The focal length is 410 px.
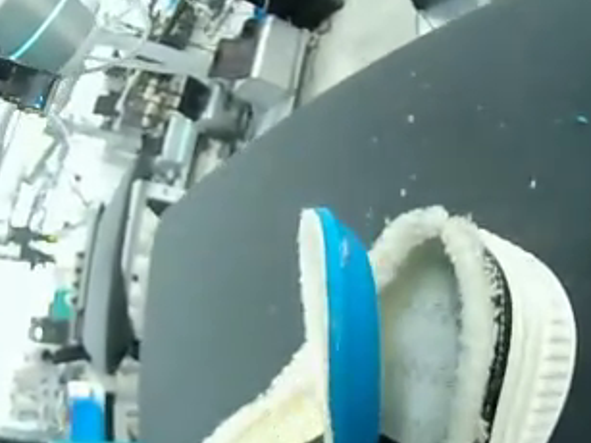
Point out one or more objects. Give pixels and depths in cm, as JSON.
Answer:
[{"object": "blue insole", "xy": [345, 366], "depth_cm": 8.7}]

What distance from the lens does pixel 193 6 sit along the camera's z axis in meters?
2.120

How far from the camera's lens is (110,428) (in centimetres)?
109.4

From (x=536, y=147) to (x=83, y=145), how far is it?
4.288m

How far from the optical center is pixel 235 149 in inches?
92.75

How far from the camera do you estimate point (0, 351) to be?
12.787ft

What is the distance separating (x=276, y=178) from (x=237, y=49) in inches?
71.28

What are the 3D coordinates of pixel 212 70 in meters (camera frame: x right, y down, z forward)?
(-0.416, -0.749, 1.886)

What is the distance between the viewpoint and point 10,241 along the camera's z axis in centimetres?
121.8

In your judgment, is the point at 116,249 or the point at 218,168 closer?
the point at 218,168

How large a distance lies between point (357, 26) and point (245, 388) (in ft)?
6.068

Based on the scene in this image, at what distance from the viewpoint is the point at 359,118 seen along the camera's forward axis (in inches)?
10.20

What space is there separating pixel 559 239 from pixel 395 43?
1.567 meters

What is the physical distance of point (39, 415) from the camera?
13.362ft

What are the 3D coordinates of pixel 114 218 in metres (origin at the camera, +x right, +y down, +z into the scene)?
(-0.667, -0.032, 1.401)

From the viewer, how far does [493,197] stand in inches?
6.28

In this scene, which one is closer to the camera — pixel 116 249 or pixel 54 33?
pixel 54 33

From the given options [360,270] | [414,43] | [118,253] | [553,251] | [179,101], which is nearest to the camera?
[360,270]
